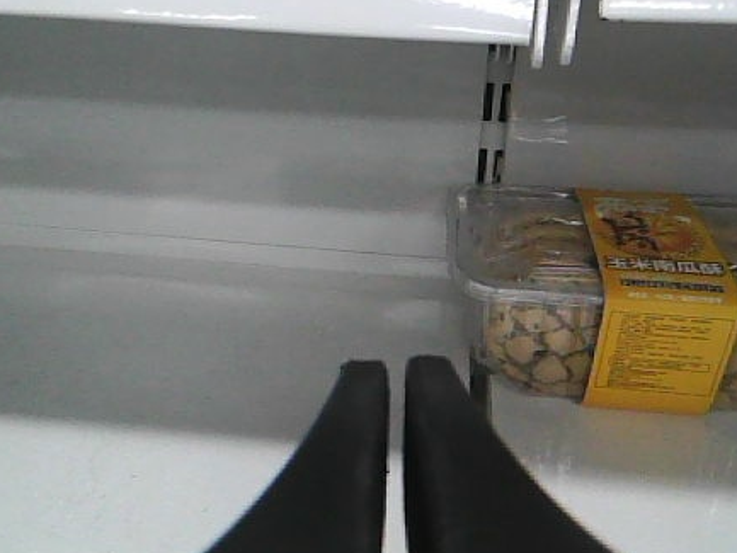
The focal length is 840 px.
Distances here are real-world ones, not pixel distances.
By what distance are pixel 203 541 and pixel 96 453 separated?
0.093 meters

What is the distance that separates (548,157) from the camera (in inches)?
23.30

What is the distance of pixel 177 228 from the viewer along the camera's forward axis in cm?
66.3

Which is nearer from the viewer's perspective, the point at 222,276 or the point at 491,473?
the point at 491,473

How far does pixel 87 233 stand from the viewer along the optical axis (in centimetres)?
67.6

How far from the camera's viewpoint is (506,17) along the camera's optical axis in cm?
21.0

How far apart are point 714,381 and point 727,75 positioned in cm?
20.8

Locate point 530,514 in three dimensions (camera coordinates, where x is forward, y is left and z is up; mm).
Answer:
(79, -15, -22)

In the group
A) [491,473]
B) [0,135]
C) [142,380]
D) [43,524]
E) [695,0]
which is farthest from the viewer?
[0,135]

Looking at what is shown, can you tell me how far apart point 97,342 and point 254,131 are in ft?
0.601

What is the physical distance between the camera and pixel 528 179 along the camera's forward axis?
0.602 meters

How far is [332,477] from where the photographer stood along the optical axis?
86 millimetres

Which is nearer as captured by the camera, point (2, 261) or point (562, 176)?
point (562, 176)

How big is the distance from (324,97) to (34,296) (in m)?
0.255

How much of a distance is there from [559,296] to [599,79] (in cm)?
18.3

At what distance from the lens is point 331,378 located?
1.779 feet

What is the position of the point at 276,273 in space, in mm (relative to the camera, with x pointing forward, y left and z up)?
(655, 71, 3)

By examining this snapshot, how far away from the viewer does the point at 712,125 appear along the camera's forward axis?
0.564m

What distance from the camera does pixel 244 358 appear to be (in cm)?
55.9

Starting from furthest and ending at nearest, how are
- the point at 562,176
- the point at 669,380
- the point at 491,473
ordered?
1. the point at 562,176
2. the point at 669,380
3. the point at 491,473

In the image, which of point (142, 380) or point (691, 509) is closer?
point (691, 509)

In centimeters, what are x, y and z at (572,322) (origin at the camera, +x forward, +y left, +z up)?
(47.9, -11.6, -2.6)

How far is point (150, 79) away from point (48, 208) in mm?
145
